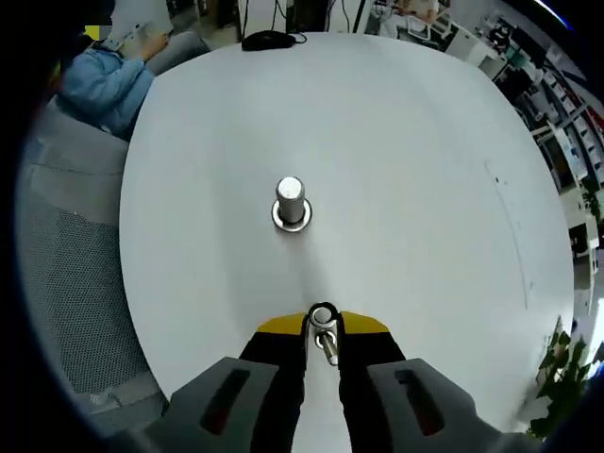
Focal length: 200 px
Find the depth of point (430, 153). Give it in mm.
234 millimeters
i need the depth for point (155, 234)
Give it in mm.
170 millimeters
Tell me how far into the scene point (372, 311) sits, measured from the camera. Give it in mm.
173 millimeters
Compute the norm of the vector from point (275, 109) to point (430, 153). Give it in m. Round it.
0.22 meters
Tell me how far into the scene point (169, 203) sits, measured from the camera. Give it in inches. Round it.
7 inches
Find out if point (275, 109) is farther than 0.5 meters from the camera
No
